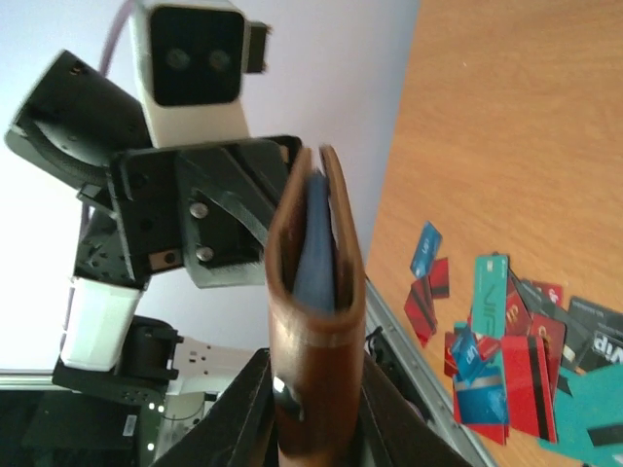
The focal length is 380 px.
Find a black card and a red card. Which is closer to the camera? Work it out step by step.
Black card: at (600, 320), depth ~ 28.6 cm
Red card: at (529, 398), depth ~ 34.2 cm
Depths: 28.6 < 34.2
Answer: black card
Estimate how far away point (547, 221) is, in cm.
34.4
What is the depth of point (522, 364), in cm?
35.2
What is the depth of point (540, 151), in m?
0.359
